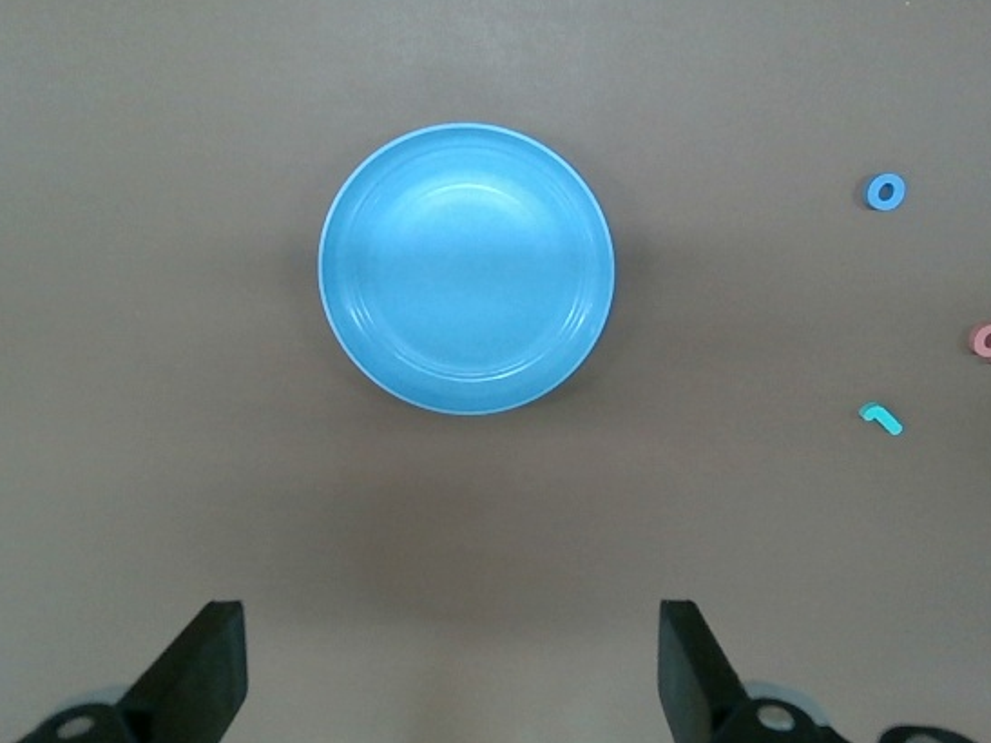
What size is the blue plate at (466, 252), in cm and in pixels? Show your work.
Physical size: about 19.7 cm
Edge pixels: (319, 269), (613, 269)
Size in the image = 613 - 319 = 294 px
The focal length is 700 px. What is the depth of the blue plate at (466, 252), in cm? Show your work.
Distance from the camera = focal length * physical size / size in the image = 700 * 19.7 / 294 = 46.9 cm
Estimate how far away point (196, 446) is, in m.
0.53
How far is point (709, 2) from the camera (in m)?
0.44
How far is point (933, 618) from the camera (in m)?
0.58
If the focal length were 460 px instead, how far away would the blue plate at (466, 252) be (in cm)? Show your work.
Distance from the camera = focal length * physical size / size in the image = 460 * 19.7 / 294 = 30.8 cm
